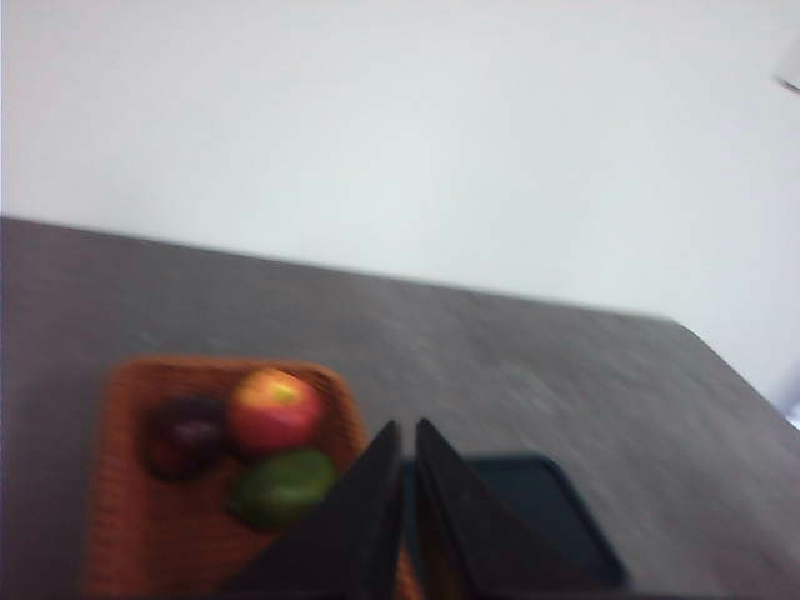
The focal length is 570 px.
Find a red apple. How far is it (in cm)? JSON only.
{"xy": [276, 409], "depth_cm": 44.4}
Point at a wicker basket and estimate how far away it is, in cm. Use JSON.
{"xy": [163, 538], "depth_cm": 39.5}
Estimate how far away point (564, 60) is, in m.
0.749
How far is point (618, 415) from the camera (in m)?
0.795
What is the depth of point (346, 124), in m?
0.702
